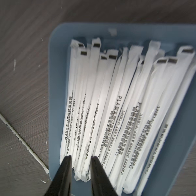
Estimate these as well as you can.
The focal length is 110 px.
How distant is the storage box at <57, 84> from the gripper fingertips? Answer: It's 4.3 in.
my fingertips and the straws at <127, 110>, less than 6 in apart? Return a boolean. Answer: true
